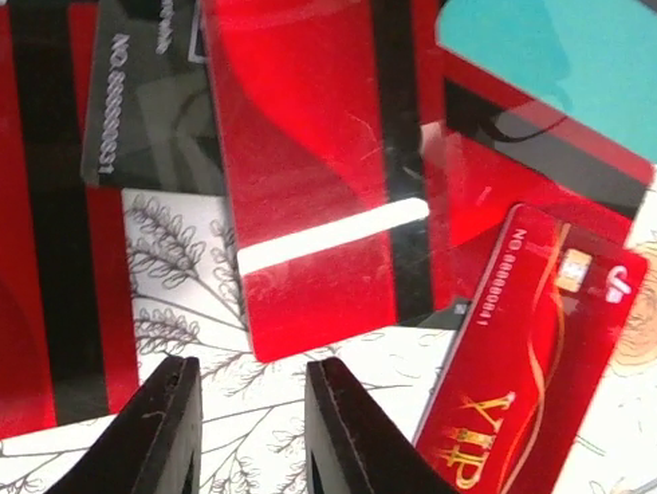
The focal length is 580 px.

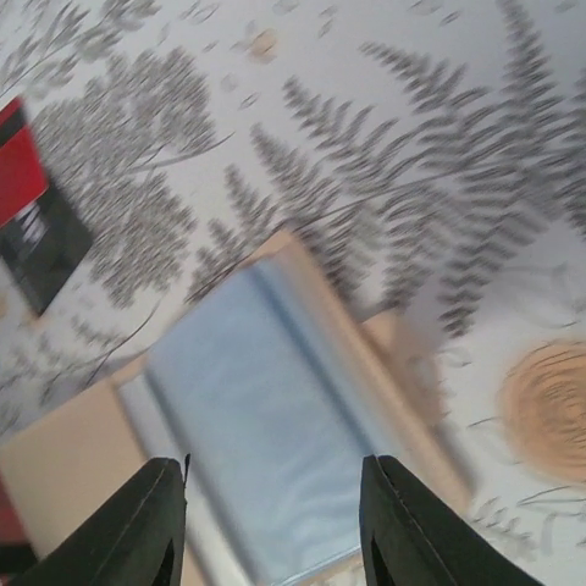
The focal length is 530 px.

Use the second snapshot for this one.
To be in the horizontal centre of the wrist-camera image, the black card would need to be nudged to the right.
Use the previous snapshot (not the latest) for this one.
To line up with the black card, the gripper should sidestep left.
